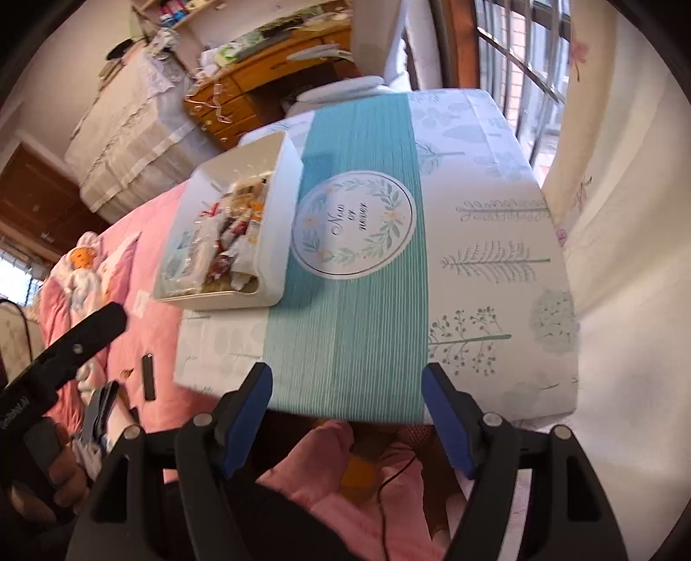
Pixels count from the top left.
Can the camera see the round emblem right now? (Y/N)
Y
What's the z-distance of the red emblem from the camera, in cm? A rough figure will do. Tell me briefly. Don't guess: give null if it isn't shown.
null
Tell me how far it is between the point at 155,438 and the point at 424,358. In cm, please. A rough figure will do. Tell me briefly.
28 centimeters or so.
